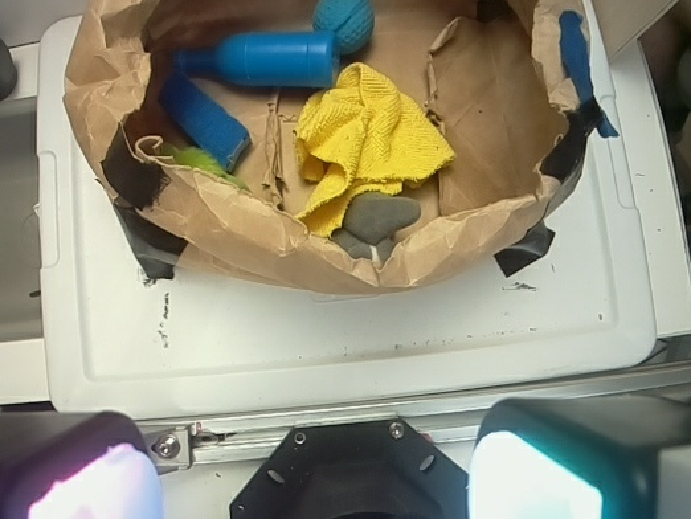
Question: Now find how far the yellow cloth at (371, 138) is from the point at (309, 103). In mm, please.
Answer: 52

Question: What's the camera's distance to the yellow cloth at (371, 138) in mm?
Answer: 267

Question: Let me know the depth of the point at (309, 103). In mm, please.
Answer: 286

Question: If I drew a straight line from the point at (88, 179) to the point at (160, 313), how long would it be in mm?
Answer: 108

